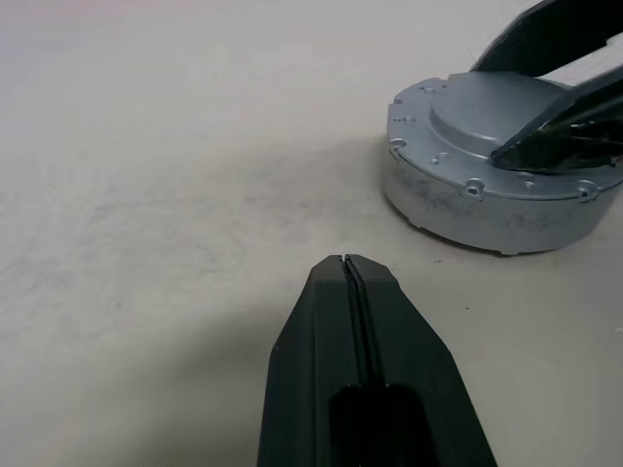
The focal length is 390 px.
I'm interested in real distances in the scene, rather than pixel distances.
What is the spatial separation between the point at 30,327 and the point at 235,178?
99mm

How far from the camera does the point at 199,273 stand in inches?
5.45

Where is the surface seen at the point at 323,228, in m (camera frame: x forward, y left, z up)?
(0.154, -0.005, 0.003)

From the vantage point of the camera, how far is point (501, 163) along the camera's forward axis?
0.407 ft

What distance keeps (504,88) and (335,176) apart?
7.8 cm

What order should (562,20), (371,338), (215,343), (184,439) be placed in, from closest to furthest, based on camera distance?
1. (371,338)
2. (184,439)
3. (215,343)
4. (562,20)

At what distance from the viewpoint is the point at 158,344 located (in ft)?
0.385

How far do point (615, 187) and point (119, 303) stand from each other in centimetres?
16.8

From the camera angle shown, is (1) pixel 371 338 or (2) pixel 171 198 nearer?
(1) pixel 371 338

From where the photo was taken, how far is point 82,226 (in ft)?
0.532

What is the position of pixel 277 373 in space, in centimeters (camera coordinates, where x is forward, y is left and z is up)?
(6.3, 0.6, -2.3)

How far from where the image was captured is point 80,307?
0.424ft

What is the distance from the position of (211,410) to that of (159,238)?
78mm

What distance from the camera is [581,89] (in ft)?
0.374

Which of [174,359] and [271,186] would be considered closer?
[174,359]

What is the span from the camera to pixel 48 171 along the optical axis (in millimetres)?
195

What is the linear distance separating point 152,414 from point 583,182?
14.6cm

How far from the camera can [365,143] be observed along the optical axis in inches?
7.92

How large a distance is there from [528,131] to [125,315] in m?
0.142

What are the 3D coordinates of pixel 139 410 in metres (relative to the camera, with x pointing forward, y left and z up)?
(0.103, 0.046, -0.048)

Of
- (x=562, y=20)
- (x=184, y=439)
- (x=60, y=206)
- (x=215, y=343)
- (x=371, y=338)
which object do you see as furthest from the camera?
(x=60, y=206)

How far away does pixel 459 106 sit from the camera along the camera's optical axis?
5.58 inches

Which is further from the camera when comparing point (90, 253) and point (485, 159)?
point (90, 253)
